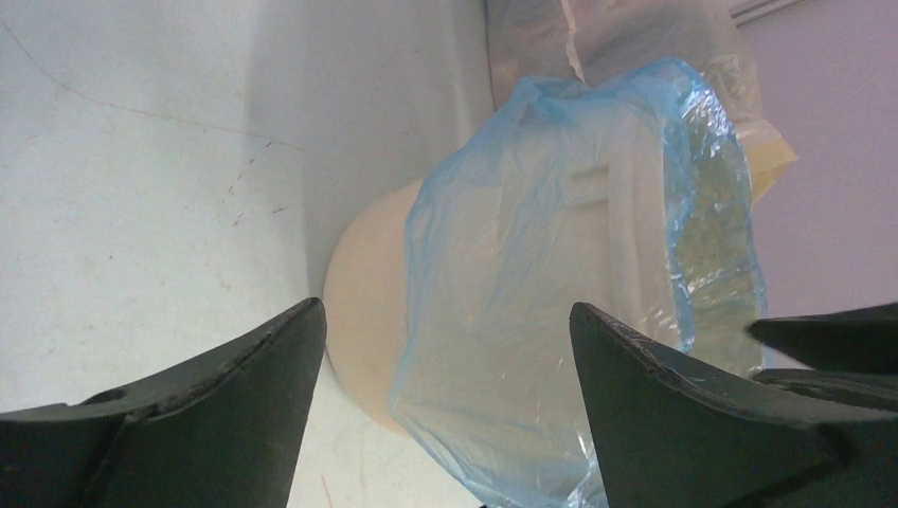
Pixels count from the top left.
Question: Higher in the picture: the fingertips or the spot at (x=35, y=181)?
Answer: In the picture, the spot at (x=35, y=181) appears higher than the fingertips.

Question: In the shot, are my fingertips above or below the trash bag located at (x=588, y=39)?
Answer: The fingertips appear below the trash bag located at (x=588, y=39) in the shot.

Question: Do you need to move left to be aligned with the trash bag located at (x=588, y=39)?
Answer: nope

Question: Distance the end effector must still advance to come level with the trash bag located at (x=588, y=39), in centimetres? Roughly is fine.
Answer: I'd say 38 centimetres.

